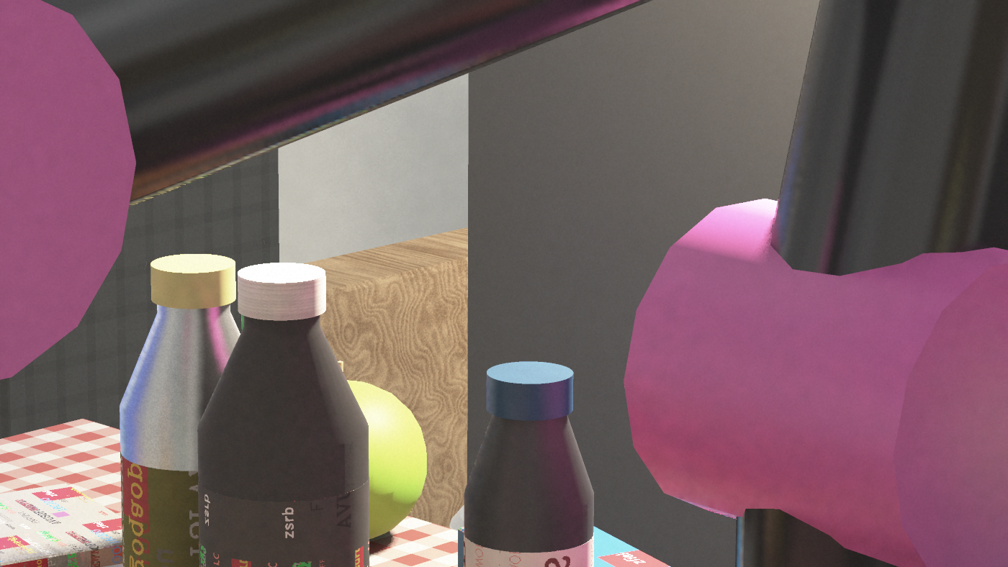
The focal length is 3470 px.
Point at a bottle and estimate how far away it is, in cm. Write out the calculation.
Pixel: (529, 475)
Edge pixels: (474, 464), (583, 464)
Size in pixels = 583 − 474 = 109 px
Physical size ≈ 3.7 cm
Distance from the camera = focal length × physical size ÷ size in pixels = 3470 × 3.7 ÷ 109 = 117.8 cm
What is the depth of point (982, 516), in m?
1.088
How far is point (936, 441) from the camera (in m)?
1.066
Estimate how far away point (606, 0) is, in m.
1.022
